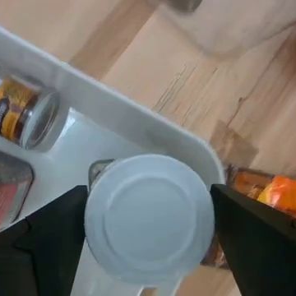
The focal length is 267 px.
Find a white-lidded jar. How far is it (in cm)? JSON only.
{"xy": [148, 214], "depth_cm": 9.1}
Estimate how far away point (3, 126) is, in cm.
15.8
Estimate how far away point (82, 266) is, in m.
0.194
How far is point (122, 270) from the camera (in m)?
0.089
